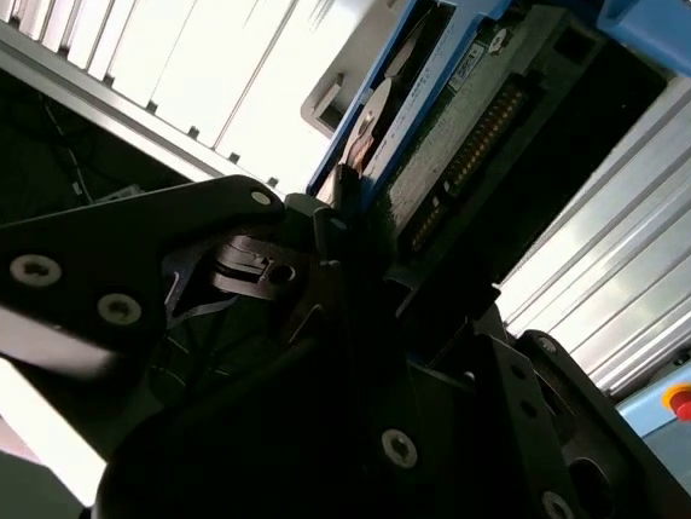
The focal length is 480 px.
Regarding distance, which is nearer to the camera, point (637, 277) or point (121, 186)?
point (637, 277)

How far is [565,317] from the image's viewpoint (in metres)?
0.496

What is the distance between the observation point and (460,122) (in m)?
0.106

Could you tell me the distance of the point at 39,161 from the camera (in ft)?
4.154

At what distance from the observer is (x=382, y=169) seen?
0.135 m

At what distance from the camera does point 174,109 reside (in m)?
0.398

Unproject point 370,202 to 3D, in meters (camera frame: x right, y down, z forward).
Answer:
(0.007, -0.016, 0.137)

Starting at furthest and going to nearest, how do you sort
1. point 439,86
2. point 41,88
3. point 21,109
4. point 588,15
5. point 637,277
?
point 21,109, point 637,277, point 41,88, point 439,86, point 588,15

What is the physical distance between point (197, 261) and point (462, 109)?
6.8cm

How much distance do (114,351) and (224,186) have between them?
0.172 feet

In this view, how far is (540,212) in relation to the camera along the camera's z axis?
0.332 ft

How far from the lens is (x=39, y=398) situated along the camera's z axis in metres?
0.064

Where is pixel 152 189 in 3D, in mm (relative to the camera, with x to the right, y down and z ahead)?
(-531, -194, 1301)

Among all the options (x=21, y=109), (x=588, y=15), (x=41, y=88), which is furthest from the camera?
(x=21, y=109)

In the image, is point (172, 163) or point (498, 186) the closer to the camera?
point (498, 186)

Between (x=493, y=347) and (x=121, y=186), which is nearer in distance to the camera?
(x=493, y=347)

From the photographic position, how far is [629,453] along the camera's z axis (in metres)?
0.100

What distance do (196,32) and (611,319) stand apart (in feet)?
1.565

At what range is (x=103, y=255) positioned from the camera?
0.249 ft

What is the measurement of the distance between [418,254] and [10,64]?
425mm

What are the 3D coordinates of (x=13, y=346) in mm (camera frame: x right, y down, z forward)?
(-45, 12, 64)

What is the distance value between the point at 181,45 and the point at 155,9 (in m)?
0.031

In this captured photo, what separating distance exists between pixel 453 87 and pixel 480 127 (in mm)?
24
